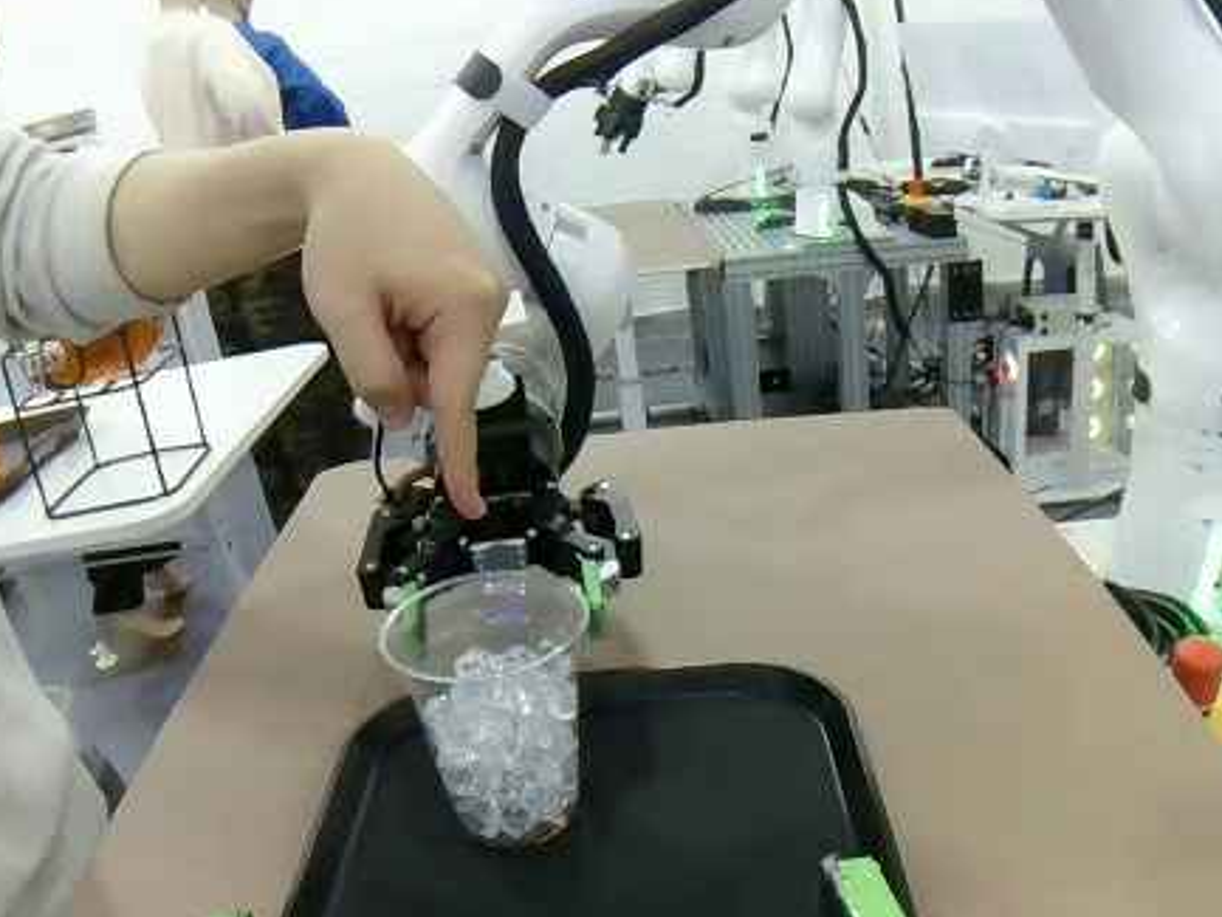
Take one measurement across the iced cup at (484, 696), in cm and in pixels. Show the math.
Real size: about 12.6 cm
Opposite edges: (484, 574), (484, 842)
Size in pixels = 842 - 574 = 268 px
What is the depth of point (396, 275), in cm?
39.3
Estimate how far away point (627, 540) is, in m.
0.53
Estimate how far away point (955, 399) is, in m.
2.31
